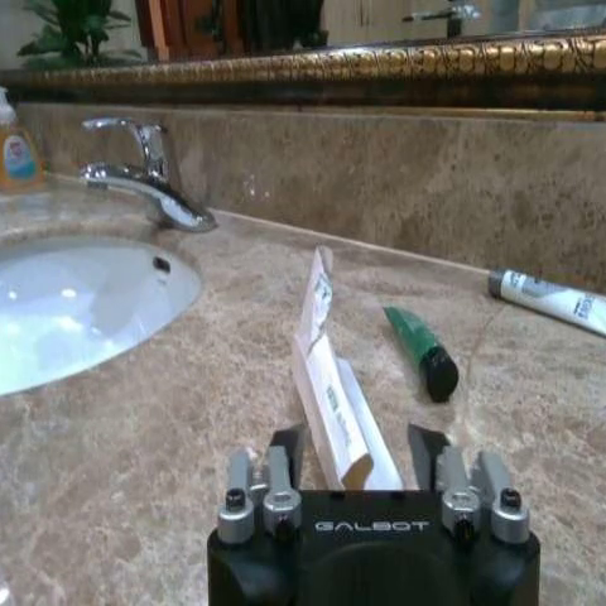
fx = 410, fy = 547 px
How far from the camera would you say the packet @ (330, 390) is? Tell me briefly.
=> About 227mm from the camera.
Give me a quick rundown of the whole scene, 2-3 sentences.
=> A robot gripper is over a brown marble-look washroom counter with a white basin and chrome tap on the left. An opened white carton and a couple of tubes lie on the counter, and a pump bottle of orange liquid stands at the far left. A mirror with an ornate gold frame runs along the back wall.
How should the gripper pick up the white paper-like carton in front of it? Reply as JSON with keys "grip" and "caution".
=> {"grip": "close the jaws gently on its opposite sides", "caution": "it looks thin and already opened, so keep the force low to avoid crushing it"}
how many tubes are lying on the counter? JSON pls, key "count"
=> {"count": 2}
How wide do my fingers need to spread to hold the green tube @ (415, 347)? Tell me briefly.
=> Close to 21mm.
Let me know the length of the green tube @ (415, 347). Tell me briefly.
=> Maybe 76mm.
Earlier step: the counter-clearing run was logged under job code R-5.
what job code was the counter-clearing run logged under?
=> Job code R-5.
